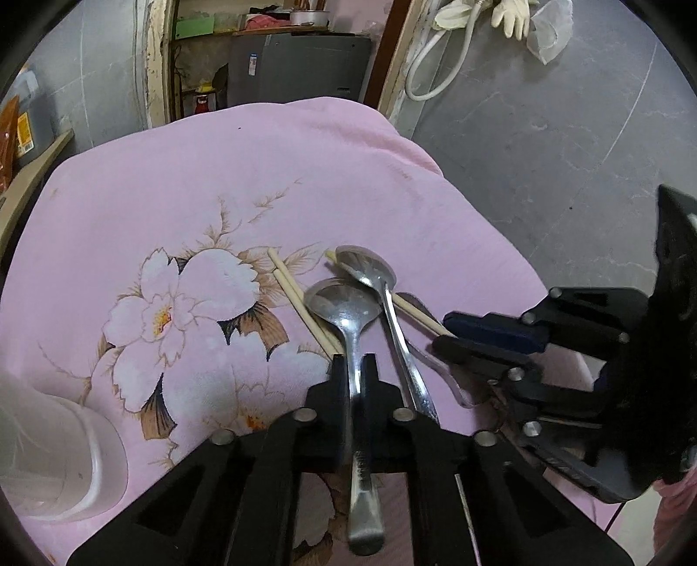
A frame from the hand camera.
[request] Say which is more distant from the camera: pixel column 281, row 263 or the dark grey cabinet at column 301, row 70.
[reply] the dark grey cabinet at column 301, row 70
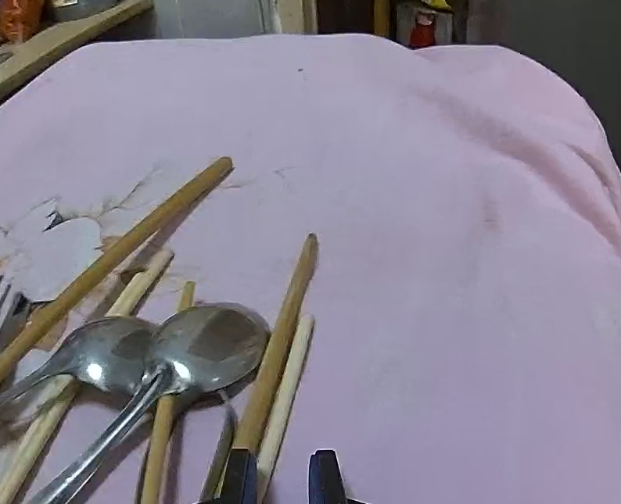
[request] Say which is more distant from the camera: pixel column 34, row 30 or pixel column 288, row 391.
[reply] pixel column 34, row 30
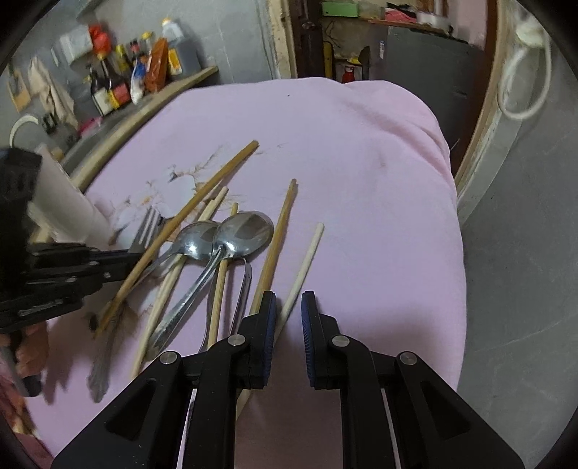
[request] Say which is more distant from the camera: pixel column 205, row 145 or the pale chopstick at column 305, row 263.
[reply] pixel column 205, row 145
